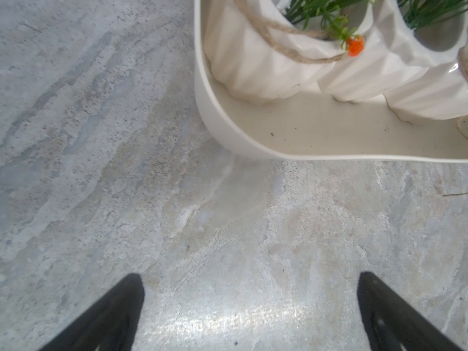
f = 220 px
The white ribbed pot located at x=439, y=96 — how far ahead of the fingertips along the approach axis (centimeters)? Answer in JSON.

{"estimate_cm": 12.9}

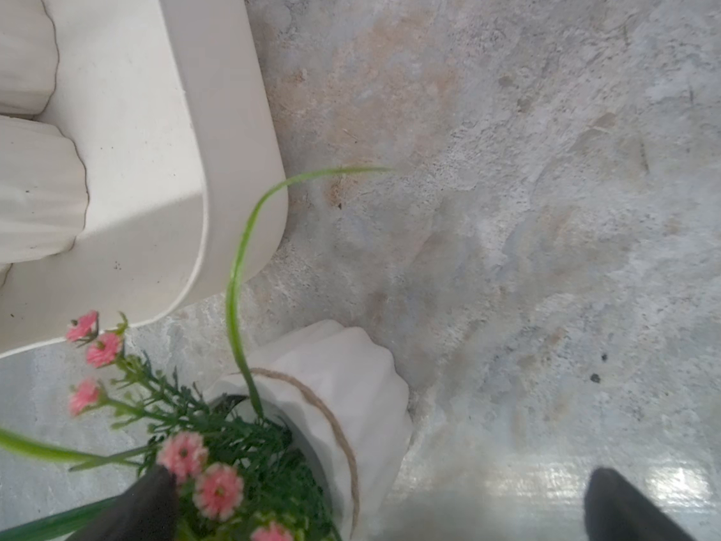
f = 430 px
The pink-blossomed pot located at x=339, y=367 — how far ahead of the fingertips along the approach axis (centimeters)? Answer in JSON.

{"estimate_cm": 8.7}

